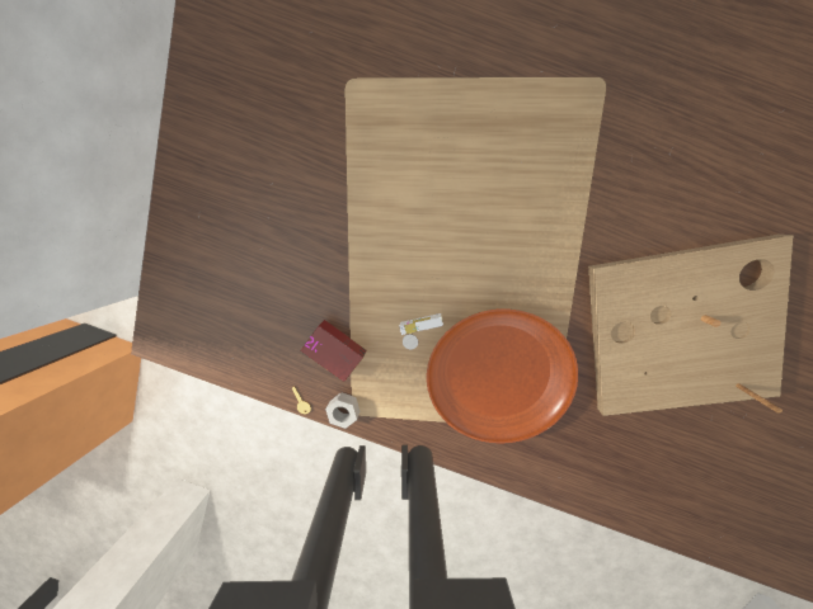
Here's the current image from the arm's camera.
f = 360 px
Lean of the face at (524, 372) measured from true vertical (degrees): 90
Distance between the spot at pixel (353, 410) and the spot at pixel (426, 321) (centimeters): 15.9
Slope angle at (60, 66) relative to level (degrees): 90
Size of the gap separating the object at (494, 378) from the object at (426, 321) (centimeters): 0.8
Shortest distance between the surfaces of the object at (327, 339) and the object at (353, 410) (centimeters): 3.2
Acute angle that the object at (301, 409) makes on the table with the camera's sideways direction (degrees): 78
